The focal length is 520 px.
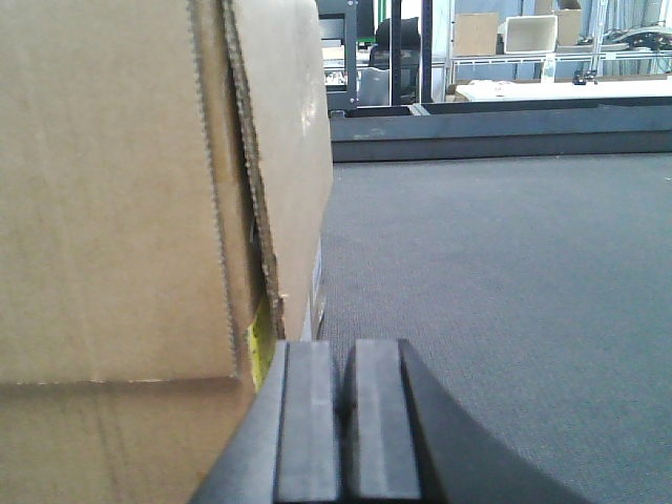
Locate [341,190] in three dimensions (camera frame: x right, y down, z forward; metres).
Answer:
(0.013, -0.072, 0.841)

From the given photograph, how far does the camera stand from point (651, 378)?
14.03 inches

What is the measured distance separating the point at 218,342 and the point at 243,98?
0.255 ft

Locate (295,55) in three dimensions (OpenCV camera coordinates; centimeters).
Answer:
(-1.8, -8.7, 25.1)

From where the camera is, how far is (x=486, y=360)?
38.9cm

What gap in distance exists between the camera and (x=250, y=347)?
0.17 metres

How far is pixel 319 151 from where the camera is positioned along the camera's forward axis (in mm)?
336

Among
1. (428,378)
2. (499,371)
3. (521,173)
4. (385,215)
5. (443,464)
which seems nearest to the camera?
(443,464)

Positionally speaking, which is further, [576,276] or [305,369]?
[576,276]

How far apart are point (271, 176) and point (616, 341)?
34.5 centimetres

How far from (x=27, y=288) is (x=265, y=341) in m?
0.08

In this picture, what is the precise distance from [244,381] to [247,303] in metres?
0.03

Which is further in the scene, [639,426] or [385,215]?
[385,215]

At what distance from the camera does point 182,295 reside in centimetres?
16.2

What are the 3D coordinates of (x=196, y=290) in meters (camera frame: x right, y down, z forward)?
(-0.042, 0.017, 0.161)

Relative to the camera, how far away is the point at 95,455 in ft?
0.62

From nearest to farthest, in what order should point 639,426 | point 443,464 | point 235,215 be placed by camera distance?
point 443,464 < point 235,215 < point 639,426

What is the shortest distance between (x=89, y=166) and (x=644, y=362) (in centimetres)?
38.5

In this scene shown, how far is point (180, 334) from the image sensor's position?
0.17 m

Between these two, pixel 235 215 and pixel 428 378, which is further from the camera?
pixel 235 215

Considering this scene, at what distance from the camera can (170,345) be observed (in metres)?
0.17

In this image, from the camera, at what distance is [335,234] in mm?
661

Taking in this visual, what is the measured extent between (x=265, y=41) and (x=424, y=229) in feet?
1.66
